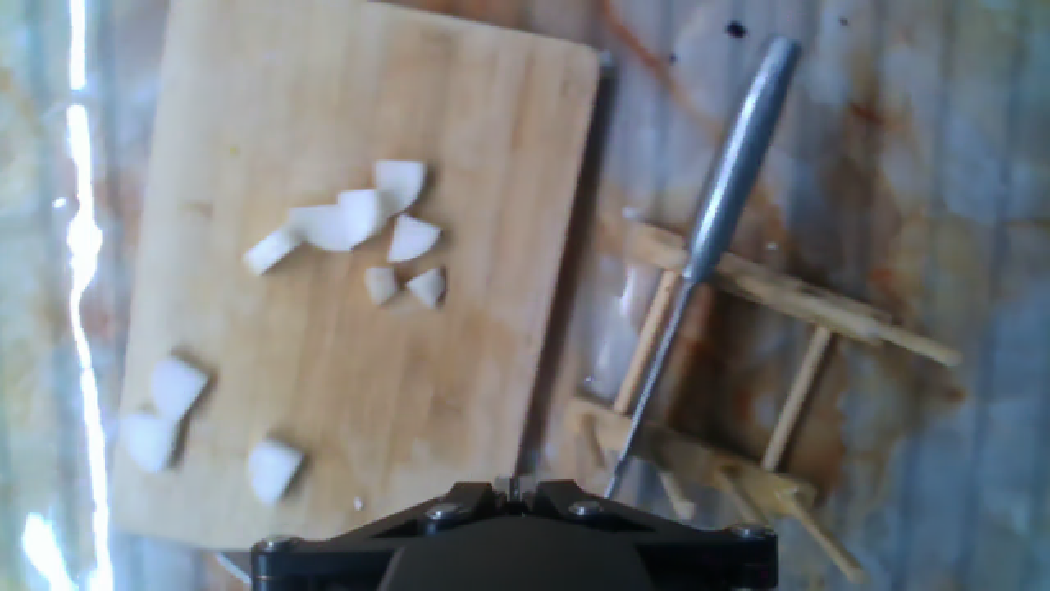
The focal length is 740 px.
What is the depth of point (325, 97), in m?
0.410
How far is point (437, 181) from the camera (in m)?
0.415
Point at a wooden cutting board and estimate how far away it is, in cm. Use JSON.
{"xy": [319, 84], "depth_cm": 40.9}
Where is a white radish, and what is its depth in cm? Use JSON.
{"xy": [417, 235], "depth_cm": 40.9}
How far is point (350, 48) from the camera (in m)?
0.407
